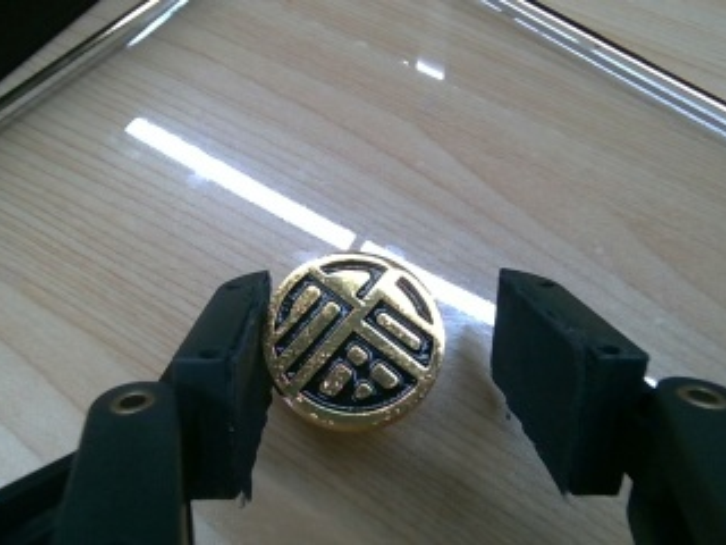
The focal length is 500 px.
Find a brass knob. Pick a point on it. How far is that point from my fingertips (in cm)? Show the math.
Where the fingertips would meet: at (380, 301), depth ≈ 11.2 cm
Brass knob: at (355, 334), depth ≈ 8.7 cm
Ahead = object depth - fingertip depth = 8.7 - 11.2 = -2.5 cm
Right of the fingertips ≈ -0.6 cm
Down from the fingertips ≈ 0.4 cm
Straight-line distance = sqrt(ahead^2 + right^2 + down^2) = sqrt((-2.5)^2 + (-0.6)^2 + 0.4^2) = 2.6 cm
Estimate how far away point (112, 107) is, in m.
0.148
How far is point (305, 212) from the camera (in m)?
0.133
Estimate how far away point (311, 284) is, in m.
0.092
